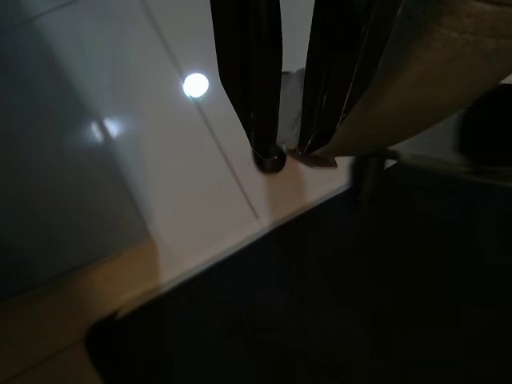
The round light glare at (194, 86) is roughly 6 cm across.
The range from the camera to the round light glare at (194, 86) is 67 cm.
